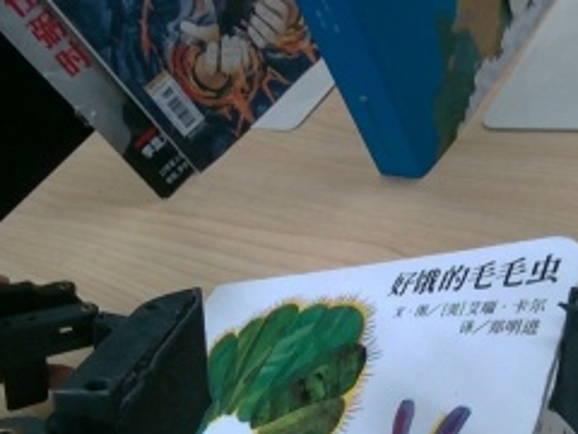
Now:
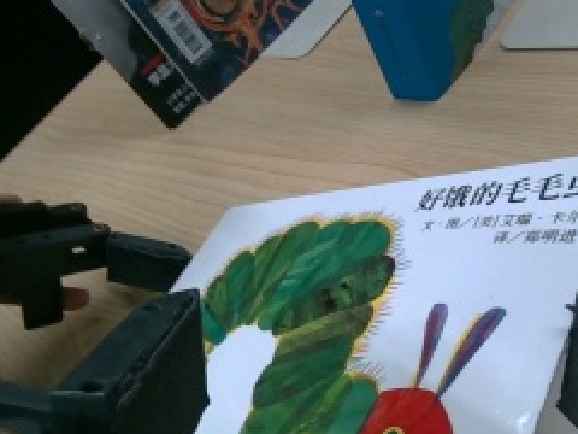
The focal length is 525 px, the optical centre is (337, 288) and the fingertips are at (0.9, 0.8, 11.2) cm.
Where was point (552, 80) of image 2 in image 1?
[534, 161]
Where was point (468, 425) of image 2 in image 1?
out of view
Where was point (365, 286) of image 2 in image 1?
[338, 377]
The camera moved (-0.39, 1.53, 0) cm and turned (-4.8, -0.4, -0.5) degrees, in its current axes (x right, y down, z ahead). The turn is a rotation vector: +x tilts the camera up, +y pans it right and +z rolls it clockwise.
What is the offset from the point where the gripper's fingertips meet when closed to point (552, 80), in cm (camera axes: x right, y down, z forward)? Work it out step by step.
In image 1: (534, 161)
Lens distortion: small
With the camera's turn undone = (534, 161) rotated by (4.8, 0.4, 0.5) degrees = (544, 115)
Disparity in y = 115 − 80 = 35 px
Pixels from centre = 115 − 288 = -173 px
Depth = (focal length × move down − pixels from centre × move ahead) ÷ disparity = (525 × 1.53 − (-173) × 0) ÷ 35 = (803.25 − 0) ÷ 35 = 803.25 ÷ 35 = 22.9 cm
Right of the camera = (x − centre x) × depth ÷ focal length = (552 − 337) × 22.9 ÷ 525 = 9.4 cm
Down from the camera = (y − centre y) × depth ÷ focal length = (80 − 288) × 22.9 ÷ 525 = -9.1 cm
Offset = (right, down, depth) − fingertips = (9.4, -9.1, 22.9) − (0.9, 0.8, 11.2) = (8.5, -9.9, 11.7) cm
Between the fingers? no
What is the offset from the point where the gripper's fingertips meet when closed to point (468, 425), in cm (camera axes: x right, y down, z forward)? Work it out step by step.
In image 1: out of view, so can't triangulate
Depth by eye ≈ 9.1 cm
Right of the camera = (x − centre x) × depth ÷ focal length = (468 − 337) × 9.1 ÷ 525 = 2.3 cm
Down from the camera = (y − centre y) × depth ÷ focal length = (425 − 288) × 9.1 ÷ 525 = 2.4 cm
Offset = (right, down, depth) − fingertips = (2.3, 2.4, 9.1) − (0.9, 0.8, 11.2) = (1.4, 1.6, -2.1) cm
Between the fingers? maybe
